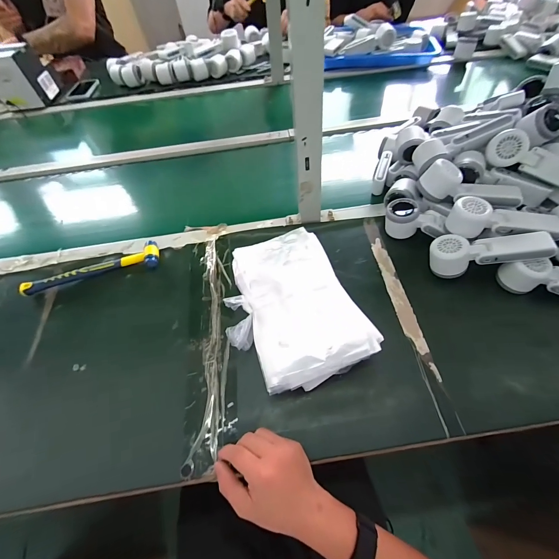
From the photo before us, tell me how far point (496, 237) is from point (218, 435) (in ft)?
1.721

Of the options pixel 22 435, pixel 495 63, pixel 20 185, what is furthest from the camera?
pixel 20 185

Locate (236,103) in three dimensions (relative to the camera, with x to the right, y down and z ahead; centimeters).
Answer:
(-16.1, -67.5, 114.0)

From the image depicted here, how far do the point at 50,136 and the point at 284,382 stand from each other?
1.345 meters

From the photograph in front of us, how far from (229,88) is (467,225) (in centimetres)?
98.6

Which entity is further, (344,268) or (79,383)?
(79,383)

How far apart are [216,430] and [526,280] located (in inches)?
20.52

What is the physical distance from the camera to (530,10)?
990mm

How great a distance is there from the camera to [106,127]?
1.602 meters

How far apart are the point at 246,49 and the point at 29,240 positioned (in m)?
1.706

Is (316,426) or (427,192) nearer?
(316,426)

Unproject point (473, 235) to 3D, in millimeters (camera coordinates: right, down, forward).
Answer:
(315, -70, 456)

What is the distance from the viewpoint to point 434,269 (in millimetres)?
483

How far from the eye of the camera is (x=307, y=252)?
0.479m

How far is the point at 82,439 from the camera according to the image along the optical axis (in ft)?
1.842

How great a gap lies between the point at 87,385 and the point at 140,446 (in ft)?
0.567

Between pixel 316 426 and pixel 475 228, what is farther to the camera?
pixel 475 228

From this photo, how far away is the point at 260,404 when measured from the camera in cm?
40.4

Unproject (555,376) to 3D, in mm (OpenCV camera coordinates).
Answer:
(402, 141, 400)

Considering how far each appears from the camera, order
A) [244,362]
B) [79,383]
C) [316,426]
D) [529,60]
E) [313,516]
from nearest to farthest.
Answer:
[313,516] < [316,426] < [244,362] < [79,383] < [529,60]

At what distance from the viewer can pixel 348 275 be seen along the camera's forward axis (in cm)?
50.3

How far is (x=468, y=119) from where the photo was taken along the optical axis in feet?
1.944

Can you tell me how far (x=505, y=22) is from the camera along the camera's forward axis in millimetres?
999
